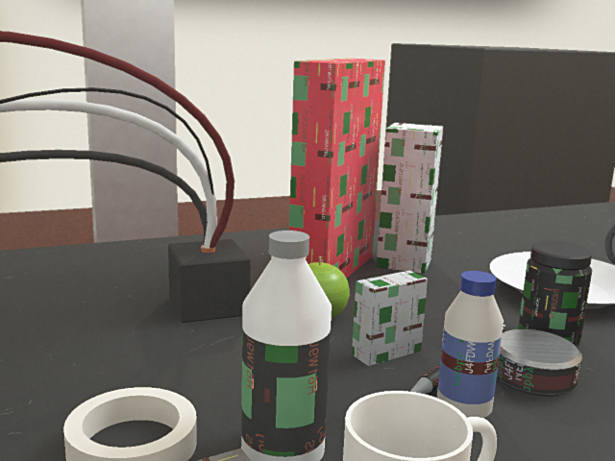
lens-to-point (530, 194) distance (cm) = 224.7
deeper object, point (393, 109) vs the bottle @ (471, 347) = point (393, 109)
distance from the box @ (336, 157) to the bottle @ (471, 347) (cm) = 33.6
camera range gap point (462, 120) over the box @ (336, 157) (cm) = 131.1
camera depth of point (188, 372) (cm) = 67.2
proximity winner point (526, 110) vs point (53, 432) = point (53, 432)
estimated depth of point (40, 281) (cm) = 89.2
